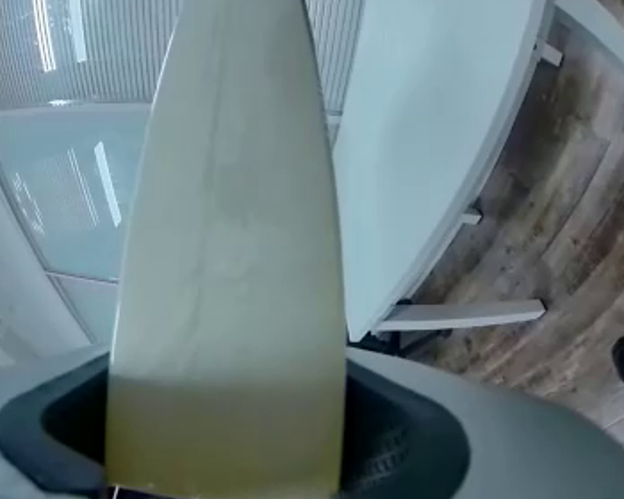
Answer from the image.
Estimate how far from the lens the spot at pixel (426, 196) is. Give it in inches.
17.1 inches
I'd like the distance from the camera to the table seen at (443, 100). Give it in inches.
14.8 inches
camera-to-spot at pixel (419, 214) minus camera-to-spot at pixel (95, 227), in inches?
-21.6 inches
